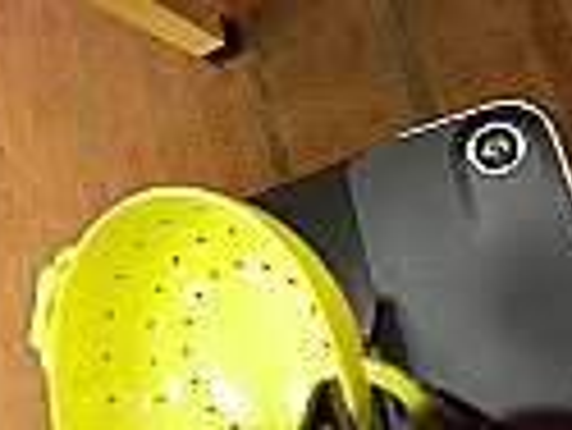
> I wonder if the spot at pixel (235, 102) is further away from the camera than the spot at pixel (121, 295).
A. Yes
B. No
A.
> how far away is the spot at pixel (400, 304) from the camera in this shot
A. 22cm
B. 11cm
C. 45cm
C.
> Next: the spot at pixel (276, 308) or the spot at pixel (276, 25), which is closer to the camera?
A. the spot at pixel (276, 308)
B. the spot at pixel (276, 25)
A.
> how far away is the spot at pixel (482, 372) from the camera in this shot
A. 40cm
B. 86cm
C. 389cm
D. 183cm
A.
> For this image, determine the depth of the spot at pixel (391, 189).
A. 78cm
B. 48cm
B.
